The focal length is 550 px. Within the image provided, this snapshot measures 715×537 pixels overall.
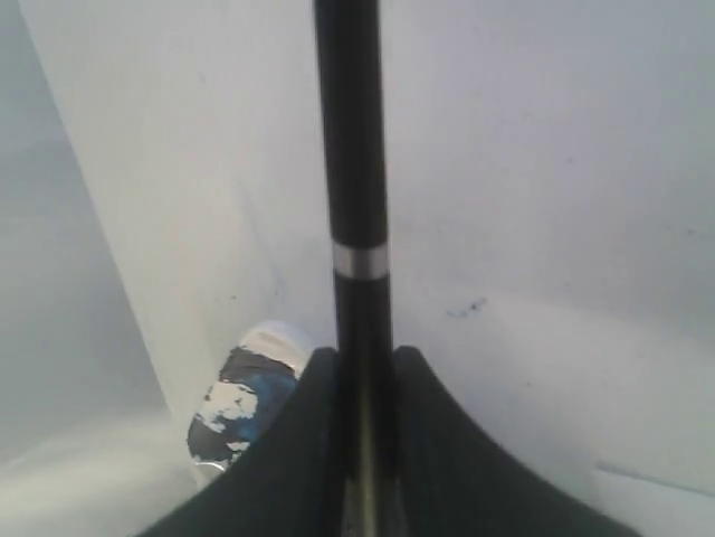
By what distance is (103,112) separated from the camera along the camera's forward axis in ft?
1.026

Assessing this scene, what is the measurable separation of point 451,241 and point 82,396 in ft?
1.604

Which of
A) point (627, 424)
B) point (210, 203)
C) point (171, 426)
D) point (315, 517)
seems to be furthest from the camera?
point (171, 426)

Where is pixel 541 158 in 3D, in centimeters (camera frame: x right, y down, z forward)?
(3.7, -1.7, 11.1)

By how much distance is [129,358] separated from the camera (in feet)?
1.754

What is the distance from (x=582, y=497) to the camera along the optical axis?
138mm

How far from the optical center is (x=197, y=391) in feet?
1.263

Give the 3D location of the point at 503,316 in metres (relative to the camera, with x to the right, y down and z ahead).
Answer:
(0.036, 0.018, 0.136)

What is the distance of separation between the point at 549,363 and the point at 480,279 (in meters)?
0.025

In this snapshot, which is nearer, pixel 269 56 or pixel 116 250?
pixel 269 56

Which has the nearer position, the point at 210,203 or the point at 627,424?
the point at 627,424

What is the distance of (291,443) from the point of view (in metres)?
0.082

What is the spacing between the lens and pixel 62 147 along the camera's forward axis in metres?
0.466

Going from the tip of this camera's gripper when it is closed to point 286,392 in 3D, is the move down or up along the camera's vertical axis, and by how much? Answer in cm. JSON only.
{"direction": "down", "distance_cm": 2.8}

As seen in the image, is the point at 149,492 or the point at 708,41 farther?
the point at 149,492

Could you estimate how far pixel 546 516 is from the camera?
2.38 inches

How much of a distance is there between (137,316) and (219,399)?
0.193 m

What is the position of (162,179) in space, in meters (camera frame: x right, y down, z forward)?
(-0.099, -0.033, 0.281)

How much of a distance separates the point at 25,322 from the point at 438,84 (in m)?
0.471

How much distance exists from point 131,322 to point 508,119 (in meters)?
0.492

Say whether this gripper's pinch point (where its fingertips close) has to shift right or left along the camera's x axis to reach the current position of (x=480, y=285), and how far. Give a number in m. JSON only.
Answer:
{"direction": "right", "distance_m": 0.029}

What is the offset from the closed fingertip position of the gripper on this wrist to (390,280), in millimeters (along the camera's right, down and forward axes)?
(9, -23, 46)

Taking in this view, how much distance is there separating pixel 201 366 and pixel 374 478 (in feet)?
0.903

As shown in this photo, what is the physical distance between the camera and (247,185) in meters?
0.214

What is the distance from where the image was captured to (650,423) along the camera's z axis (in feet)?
0.378

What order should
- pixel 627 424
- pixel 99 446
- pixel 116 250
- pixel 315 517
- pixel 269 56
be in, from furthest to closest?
pixel 99 446 > pixel 116 250 > pixel 269 56 > pixel 627 424 > pixel 315 517

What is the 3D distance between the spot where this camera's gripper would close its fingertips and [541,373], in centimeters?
4.5
